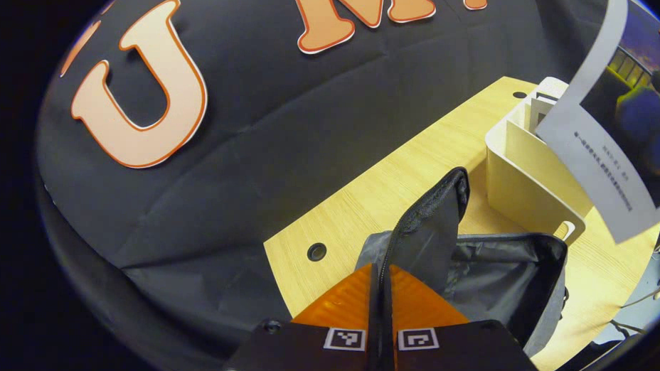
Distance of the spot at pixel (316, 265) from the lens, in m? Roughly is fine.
0.58
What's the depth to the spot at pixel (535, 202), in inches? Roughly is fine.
11
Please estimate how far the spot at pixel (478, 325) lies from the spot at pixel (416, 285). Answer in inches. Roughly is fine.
2
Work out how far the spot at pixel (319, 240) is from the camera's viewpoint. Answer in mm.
626
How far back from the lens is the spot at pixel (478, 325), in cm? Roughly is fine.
6
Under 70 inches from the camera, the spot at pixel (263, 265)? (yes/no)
yes
